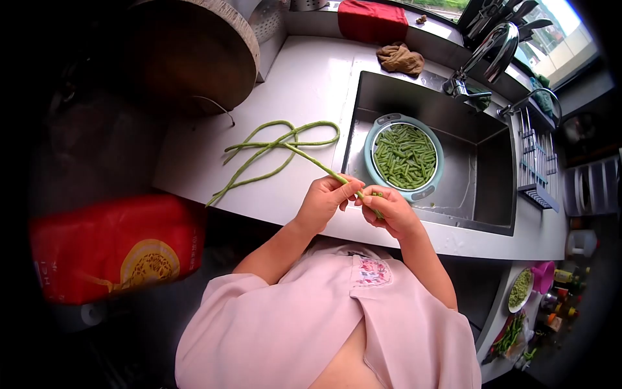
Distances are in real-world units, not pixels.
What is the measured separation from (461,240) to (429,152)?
296 mm

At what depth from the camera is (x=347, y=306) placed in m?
0.21

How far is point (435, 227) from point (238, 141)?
1.723 ft

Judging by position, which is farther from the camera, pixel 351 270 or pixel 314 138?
pixel 314 138

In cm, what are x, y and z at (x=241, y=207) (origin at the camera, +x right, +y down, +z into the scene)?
(-21.0, 3.2, 43.3)

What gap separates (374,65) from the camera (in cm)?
48.0

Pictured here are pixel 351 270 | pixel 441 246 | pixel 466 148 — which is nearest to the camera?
pixel 351 270

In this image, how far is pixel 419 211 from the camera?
43.2cm

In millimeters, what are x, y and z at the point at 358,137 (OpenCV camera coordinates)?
(95, -192, 663)

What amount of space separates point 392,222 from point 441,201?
44.5 centimetres

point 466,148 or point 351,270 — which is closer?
point 351,270

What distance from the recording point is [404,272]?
32.5 cm

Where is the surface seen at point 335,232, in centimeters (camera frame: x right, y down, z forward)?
(1.0, 8.7, 44.0)

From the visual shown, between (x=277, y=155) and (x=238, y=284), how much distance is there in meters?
0.29

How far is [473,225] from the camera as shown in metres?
0.42

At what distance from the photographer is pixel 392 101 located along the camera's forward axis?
738mm

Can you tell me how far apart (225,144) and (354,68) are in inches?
15.84

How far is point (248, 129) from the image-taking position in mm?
451

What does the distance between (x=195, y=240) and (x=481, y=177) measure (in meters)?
1.05

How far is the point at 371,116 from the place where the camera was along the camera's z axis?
0.86m

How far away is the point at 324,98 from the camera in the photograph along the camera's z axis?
461 mm

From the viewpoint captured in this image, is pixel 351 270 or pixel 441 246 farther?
pixel 441 246

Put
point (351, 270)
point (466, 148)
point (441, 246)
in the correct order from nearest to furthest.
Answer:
point (351, 270), point (441, 246), point (466, 148)
